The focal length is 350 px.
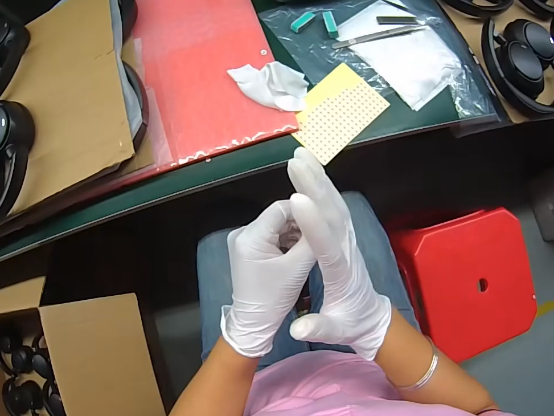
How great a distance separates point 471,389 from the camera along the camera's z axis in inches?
12.33

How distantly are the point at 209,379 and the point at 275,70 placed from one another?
1.180ft

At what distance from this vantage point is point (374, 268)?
1.763 ft

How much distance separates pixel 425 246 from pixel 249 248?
1.655 ft

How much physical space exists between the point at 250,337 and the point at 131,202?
9.41 inches

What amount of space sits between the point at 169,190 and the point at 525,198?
1.29m

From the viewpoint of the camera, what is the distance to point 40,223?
415mm

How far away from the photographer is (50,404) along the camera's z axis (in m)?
0.77

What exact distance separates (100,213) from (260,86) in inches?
10.43

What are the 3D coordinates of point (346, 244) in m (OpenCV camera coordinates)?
(0.051, 0.026, 0.256)

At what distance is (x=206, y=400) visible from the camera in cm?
30.9

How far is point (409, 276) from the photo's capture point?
0.71 m

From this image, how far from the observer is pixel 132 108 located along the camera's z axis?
0.38 meters

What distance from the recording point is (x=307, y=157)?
259mm

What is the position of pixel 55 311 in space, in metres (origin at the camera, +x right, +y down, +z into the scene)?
(-0.383, 0.172, 0.502)

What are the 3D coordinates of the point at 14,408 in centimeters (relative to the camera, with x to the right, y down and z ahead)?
(-84.8, 62.8, 75.8)

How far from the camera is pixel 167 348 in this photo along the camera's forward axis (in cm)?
115.2

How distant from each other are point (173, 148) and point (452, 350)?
0.65 m
